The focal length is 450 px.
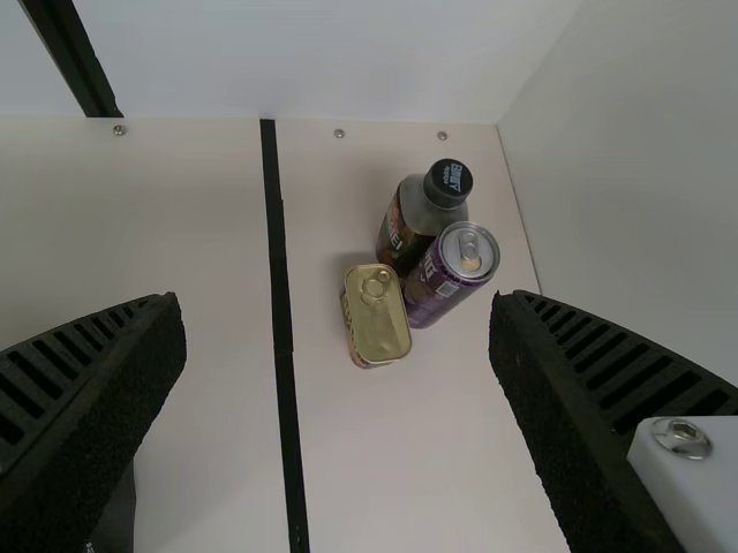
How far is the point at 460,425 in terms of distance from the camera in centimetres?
47.3

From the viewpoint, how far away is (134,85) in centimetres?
48.4

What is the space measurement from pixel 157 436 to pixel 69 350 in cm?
38.2

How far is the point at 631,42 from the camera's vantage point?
40.6cm

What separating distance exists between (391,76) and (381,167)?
0.106 m

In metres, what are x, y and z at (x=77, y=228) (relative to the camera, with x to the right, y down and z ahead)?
(-0.304, -0.049, 0.467)

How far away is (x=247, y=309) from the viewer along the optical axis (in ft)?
1.548

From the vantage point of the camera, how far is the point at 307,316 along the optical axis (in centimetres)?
48.2

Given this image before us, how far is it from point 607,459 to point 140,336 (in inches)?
3.29

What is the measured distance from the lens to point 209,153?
0.528 m

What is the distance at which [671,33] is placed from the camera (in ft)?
1.208

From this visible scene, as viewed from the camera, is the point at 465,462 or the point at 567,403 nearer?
the point at 567,403

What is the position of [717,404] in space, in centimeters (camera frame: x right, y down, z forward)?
(5.4, 2.0, 6.9)

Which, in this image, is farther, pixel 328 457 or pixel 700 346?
pixel 328 457

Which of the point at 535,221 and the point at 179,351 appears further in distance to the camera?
the point at 535,221

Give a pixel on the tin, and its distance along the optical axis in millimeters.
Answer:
(377, 317), 448 millimeters

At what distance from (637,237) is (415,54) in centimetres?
29.9

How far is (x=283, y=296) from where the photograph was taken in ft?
1.591
